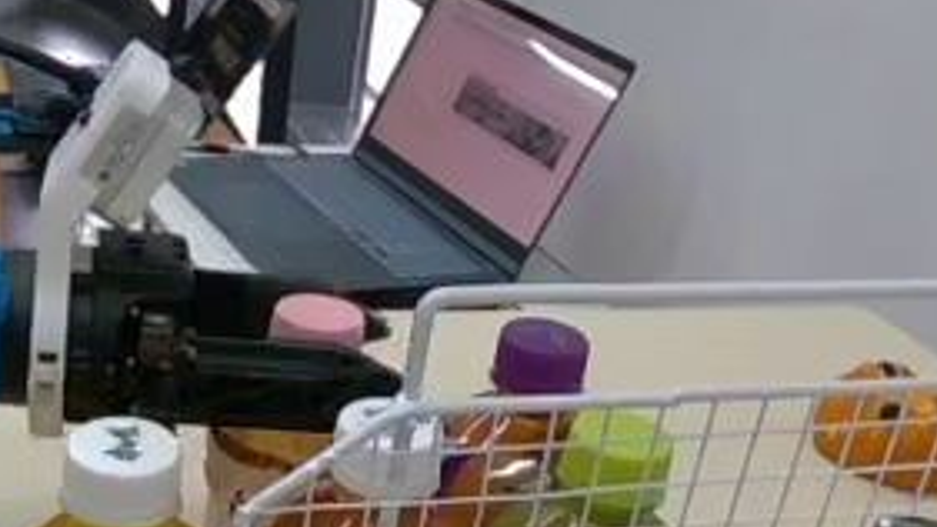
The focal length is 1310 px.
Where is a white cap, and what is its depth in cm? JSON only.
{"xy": [121, 458], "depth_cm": 31.7}
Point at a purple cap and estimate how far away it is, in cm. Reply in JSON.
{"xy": [545, 351], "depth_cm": 39.5}
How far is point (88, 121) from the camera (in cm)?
36.0
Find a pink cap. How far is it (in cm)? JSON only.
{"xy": [315, 318], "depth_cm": 40.0}
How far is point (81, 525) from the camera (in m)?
0.328
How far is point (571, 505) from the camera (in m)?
0.358
